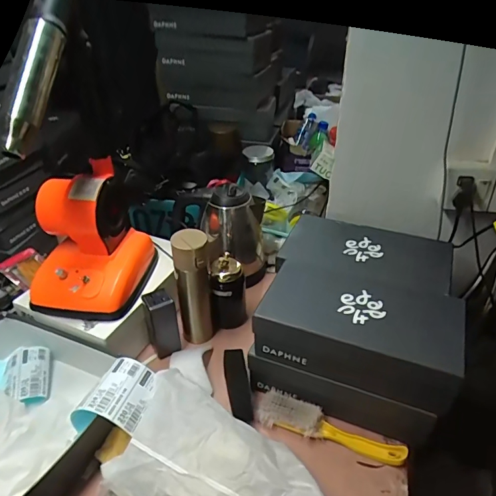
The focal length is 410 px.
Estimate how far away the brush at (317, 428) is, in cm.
65.9
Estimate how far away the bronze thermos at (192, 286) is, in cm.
77.2
